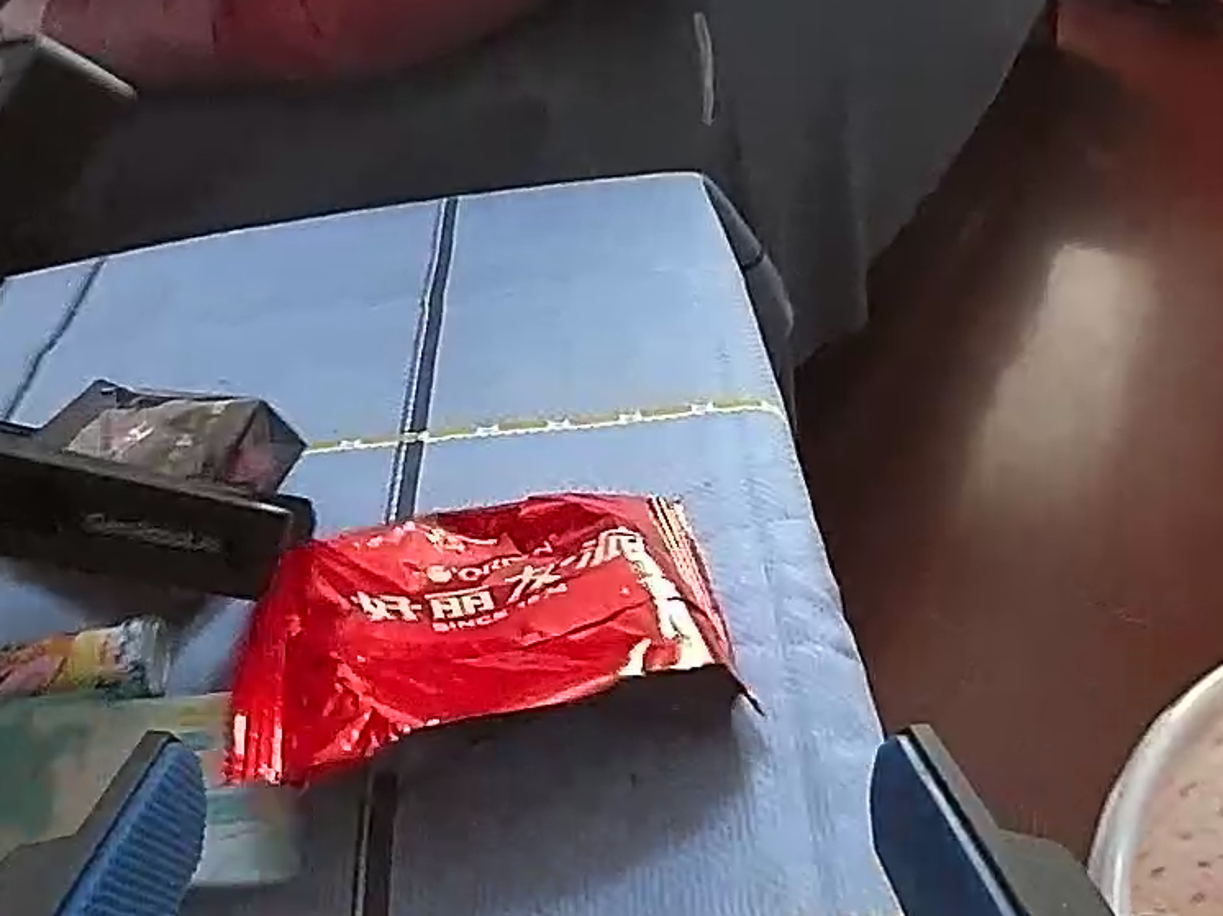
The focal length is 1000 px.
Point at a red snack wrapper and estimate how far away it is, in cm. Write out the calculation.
Location: (387, 630)
Endpoints: (235, 680), (702, 566)
Apparent size = √((702 - 235)² + (680 - 566)²) = 481 px
Real size ≈ 10.5 cm
Distance = focal length · real size / apparent size = 1000 · 10.5 / 481 = 21.8 cm
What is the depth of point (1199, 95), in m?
1.568
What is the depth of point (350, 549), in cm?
22.7
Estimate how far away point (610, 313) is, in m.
0.331
